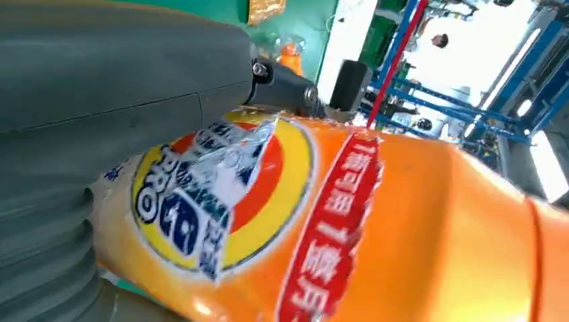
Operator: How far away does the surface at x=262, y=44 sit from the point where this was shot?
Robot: 21.1 inches
